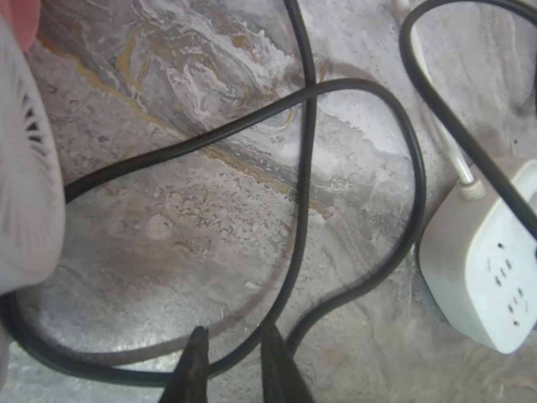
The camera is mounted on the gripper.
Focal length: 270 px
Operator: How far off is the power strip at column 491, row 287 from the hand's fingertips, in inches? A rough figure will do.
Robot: roughly 6 inches
